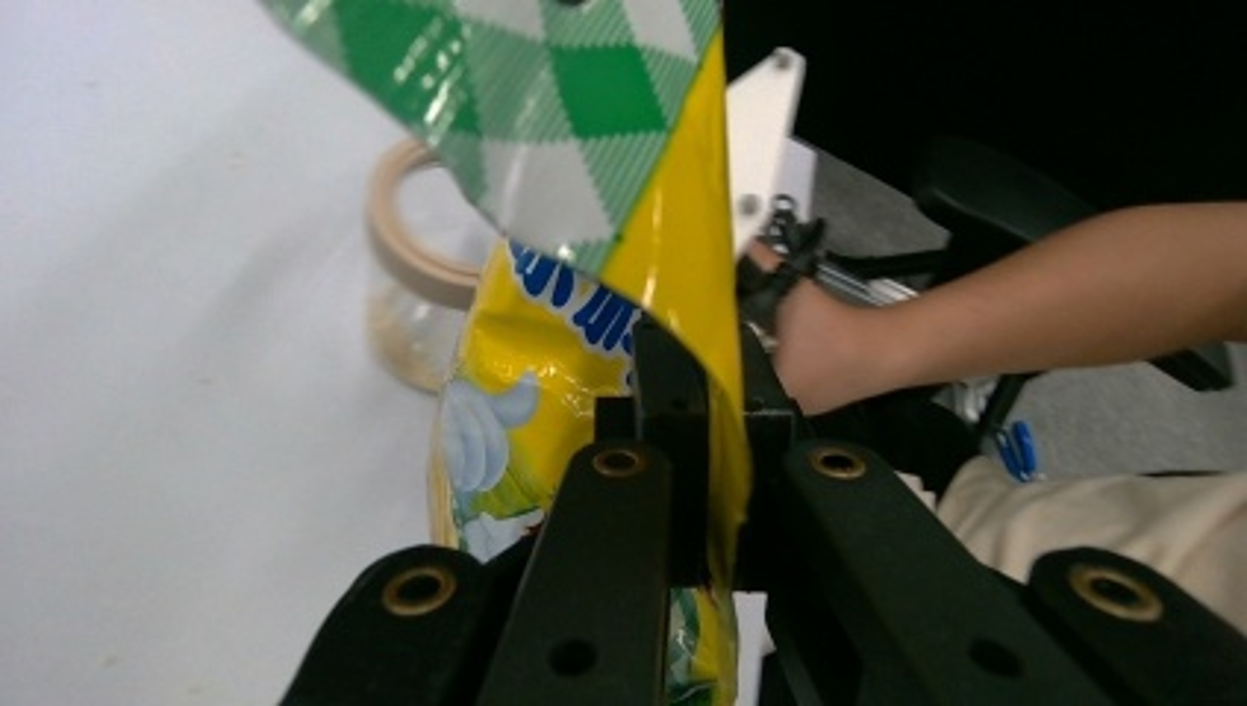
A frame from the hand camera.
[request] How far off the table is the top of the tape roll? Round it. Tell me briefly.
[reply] It reaches 9 cm.
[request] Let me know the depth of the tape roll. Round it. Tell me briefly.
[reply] Close to 23 cm.
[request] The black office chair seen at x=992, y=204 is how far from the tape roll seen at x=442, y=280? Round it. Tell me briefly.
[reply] Just about 37 cm.
